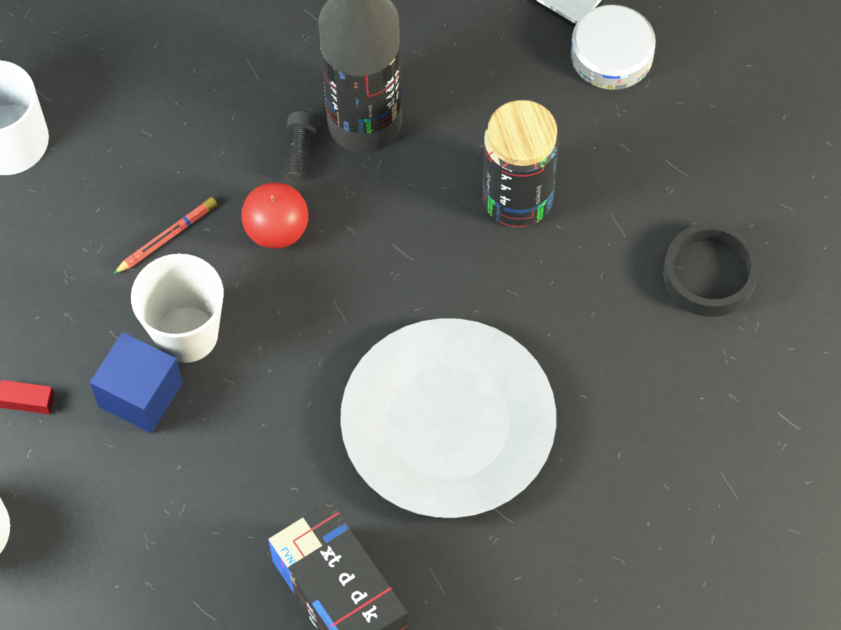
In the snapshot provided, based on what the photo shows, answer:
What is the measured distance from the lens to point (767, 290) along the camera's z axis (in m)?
2.199

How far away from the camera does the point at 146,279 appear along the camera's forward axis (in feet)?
6.968

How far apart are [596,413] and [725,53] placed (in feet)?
1.401

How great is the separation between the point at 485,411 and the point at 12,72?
1.903 feet

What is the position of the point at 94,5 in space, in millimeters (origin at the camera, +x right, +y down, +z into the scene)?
(-341, -323, 2345)

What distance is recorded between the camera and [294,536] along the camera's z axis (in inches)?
79.41

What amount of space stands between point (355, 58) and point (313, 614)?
518mm

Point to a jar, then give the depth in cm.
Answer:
(520, 163), 211.3 cm

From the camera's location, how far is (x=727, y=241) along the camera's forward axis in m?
2.214

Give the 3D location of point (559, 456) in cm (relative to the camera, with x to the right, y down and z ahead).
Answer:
(13.2, 13.4, 212.7)

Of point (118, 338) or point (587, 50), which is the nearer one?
point (118, 338)

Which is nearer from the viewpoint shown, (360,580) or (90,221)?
(360,580)

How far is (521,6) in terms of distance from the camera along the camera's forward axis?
2341mm

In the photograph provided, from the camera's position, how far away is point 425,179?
2255 mm

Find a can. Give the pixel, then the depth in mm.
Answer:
[612,47], 2278 mm

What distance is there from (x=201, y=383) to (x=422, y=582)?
0.292 metres

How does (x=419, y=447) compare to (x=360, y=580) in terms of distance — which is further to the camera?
(x=419, y=447)

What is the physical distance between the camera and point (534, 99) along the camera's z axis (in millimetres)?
2293

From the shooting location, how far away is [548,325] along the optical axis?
86.03 inches
